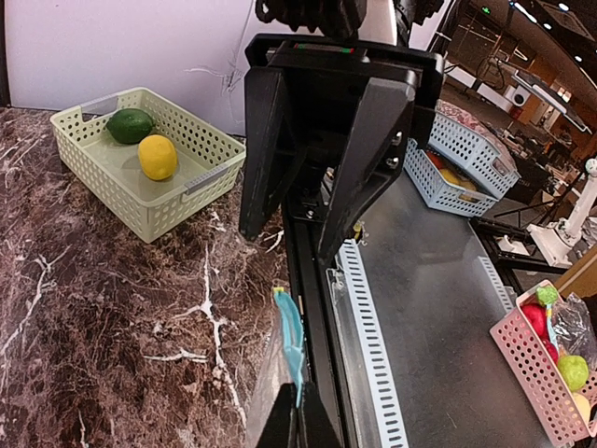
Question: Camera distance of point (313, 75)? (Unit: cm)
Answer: About 13.4cm.

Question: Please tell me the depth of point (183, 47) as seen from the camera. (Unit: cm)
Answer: Somewhere near 58.0cm.

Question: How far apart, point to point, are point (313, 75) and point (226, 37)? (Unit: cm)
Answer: Approximately 56.7cm.

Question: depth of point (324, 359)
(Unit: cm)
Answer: Roughly 36.9cm.

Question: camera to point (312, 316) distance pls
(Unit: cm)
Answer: About 41.1cm from the camera.

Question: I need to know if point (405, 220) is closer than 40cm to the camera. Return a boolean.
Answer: false

